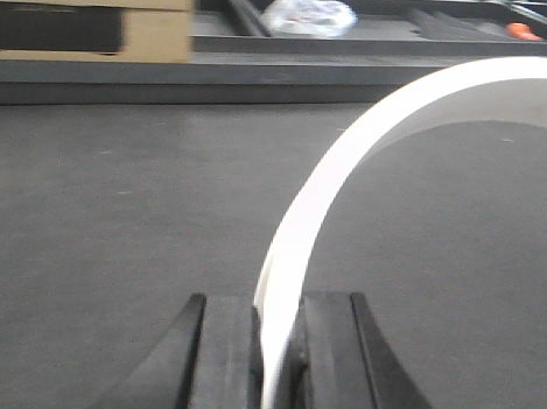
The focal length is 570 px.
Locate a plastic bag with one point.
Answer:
[309,15]

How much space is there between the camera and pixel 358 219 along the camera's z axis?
72.1 centimetres

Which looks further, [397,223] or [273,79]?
[273,79]

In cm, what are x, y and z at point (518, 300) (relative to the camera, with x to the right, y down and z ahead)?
(26.3, 10.2, 64.3)

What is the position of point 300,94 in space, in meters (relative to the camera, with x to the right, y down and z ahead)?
(0.052, -0.211, 1.108)

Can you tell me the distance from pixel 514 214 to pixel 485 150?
0.532ft

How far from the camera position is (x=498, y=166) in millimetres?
888

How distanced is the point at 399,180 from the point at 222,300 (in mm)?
729

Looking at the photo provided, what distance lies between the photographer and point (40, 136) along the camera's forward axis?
0.878 metres

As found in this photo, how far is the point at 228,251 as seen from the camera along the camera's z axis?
0.689m

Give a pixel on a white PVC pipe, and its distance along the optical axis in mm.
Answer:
[373, 136], 188 mm

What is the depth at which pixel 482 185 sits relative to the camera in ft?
2.742

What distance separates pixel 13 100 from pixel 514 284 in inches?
31.79

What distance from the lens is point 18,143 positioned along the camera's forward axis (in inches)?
32.82

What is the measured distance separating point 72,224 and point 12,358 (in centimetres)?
20.4

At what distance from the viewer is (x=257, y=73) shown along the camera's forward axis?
3.455 ft

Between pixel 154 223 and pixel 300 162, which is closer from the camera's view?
pixel 154 223

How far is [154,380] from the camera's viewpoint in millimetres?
90

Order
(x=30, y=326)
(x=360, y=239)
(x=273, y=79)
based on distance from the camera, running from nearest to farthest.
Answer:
(x=30, y=326), (x=360, y=239), (x=273, y=79)
